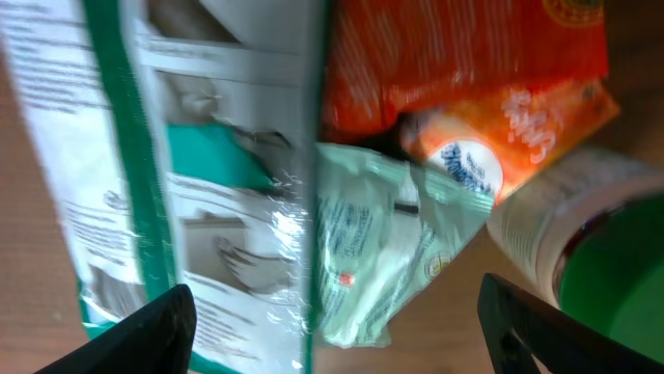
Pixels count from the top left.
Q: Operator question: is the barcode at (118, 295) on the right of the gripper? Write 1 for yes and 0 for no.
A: 0
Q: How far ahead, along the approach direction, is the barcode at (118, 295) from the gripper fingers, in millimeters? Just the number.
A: 58
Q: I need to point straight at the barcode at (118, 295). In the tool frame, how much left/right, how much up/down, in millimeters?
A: 107 left, then 49 down
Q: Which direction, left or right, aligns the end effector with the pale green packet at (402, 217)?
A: right
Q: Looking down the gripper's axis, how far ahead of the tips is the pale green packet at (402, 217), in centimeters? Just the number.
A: 4.3
